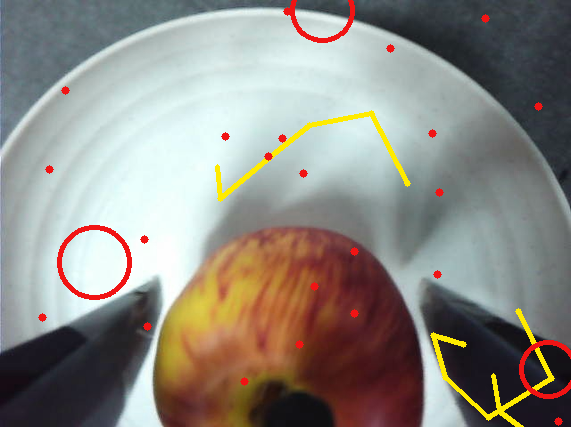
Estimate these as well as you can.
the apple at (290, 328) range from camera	3.3 inches.
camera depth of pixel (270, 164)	5.6 inches.
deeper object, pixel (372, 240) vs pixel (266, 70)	Pixel (372, 240).
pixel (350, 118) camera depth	5.1 inches.
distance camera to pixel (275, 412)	3.0 inches.
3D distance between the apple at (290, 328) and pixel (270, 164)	2.8 inches.
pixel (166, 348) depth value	3.6 inches.
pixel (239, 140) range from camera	5.5 inches.
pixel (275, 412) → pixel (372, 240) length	3.2 inches.
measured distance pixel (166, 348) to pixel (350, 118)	3.4 inches.
